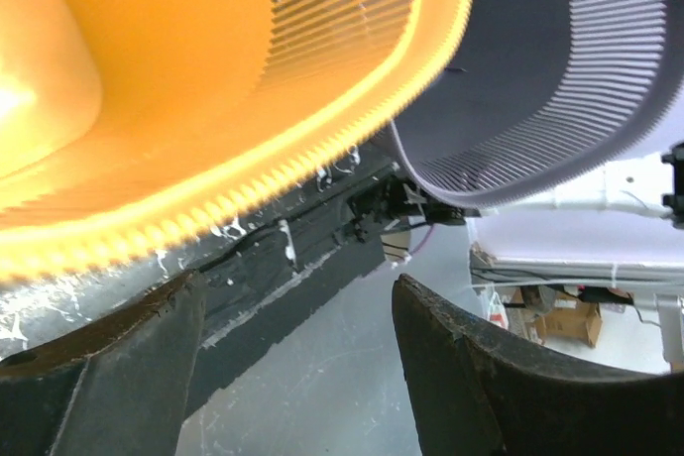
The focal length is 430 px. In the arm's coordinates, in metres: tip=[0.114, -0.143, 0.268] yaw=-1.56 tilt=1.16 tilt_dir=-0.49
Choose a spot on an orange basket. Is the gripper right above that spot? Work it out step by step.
Orange basket: pixel (117, 108)
Going straight down, the gripper lands at: (47, 257)
Gap right in the picture ≈ 0.036 m
Gap up in the picture ≈ 0.117 m
Picture right, in the arm's axes = (cos(yaw), sin(yaw)) = (cos(-1.56), sin(-1.56)) = (0.011, -1.000)
Picture up, in the arm's axes = (-sin(yaw), cos(yaw)) = (1.000, 0.011)
Move = gap right * picture right + gap up * picture up = 0.036 * (0.011, -1.000) + 0.117 * (1.000, 0.011) = (0.117, -0.035) m
Target = tip + move = (0.114, -0.143) + (0.117, -0.035) = (0.231, -0.178) m
Distance to move = sqrt(0.117^2 + (-0.035)^2) = 0.122 m
Lined up (within 0.02 m)? 0.122 >= 0.02, so no
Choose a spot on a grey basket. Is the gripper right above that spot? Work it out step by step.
Grey basket: pixel (572, 58)
Going straight down, the gripper lands at: (47, 257)
Gap right in the picture ≈ 0.310 m
Gap up in the picture ≈ 0.171 m
Picture right, in the arm's axes = (cos(yaw), sin(yaw)) = (cos(-1.56), sin(-1.56)) = (0.011, -1.000)
Picture up, in the arm's axes = (-sin(yaw), cos(yaw)) = (1.000, 0.011)
Move = gap right * picture right + gap up * picture up = 0.310 * (0.011, -1.000) + 0.171 * (1.000, 0.011) = (0.174, -0.308) m
Target = tip + move = (0.114, -0.143) + (0.174, -0.308) = (0.288, -0.451) m
Distance to move = sqrt(0.174^2 + (-0.308)^2) = 0.354 m
Lined up (within 0.02 m)? 0.354 >= 0.02, so no
